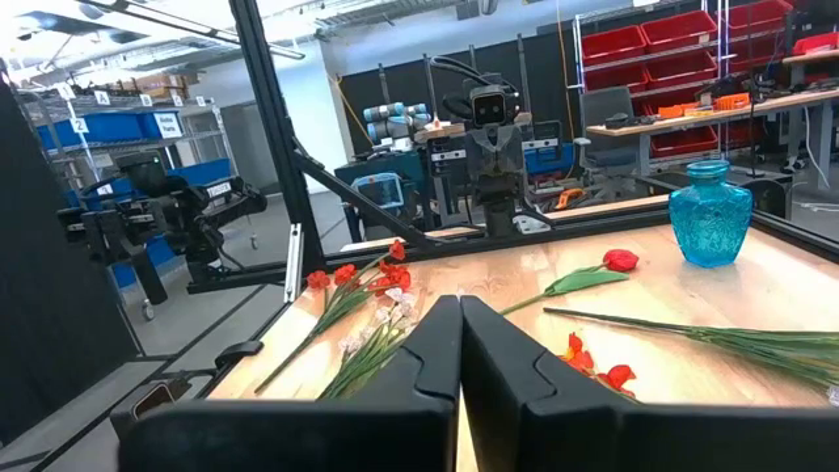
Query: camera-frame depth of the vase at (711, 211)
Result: 50.5 centimeters
